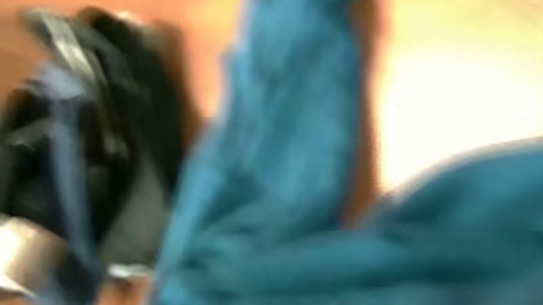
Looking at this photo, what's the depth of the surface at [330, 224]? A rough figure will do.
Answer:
33 centimeters
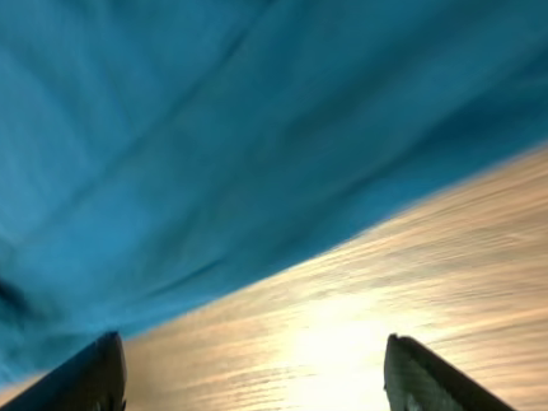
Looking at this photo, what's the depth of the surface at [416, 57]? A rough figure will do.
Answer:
13 centimeters
